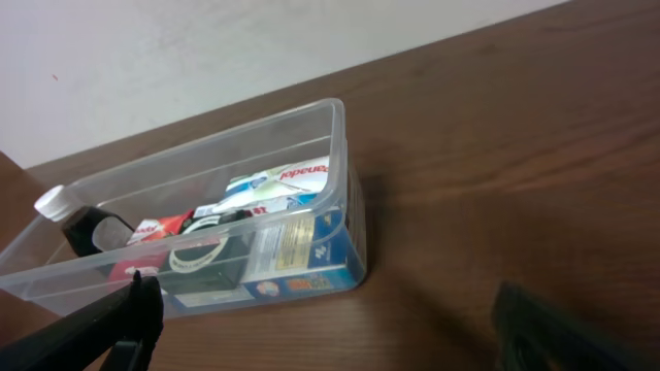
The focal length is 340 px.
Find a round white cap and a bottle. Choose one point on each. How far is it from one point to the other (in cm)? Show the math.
Round white cap: at (56, 204), depth ≈ 30.7 cm
Bottle: at (97, 232), depth ≈ 33.2 cm
Gap in the image plane ≈ 3.6 cm
Depth gap = 33.2 − 30.7 = 2.5 cm
Straight-line distance = √(gap in the image plane² + depth gap²) = √(3.6² + 2.5²) = 4.4 cm
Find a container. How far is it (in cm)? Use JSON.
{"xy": [175, 180], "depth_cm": 35.5}
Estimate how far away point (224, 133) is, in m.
0.31
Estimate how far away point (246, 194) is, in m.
0.29
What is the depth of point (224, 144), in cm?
32.1
